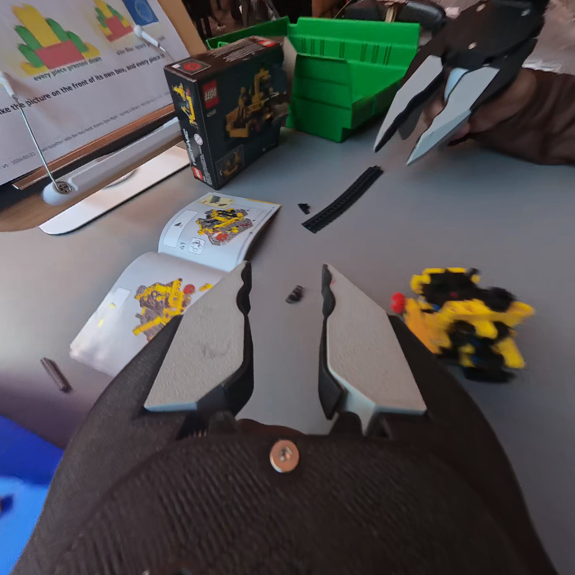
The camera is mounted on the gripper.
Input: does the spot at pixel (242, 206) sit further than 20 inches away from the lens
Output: no
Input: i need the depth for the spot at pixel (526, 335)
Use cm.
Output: Roughly 19 centimetres from the viewpoint.
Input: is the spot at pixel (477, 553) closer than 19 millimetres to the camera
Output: no
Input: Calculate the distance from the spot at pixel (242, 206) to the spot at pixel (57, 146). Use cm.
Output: Somewhere around 18 centimetres.
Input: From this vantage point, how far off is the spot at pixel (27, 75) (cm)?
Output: Roughly 21 centimetres.
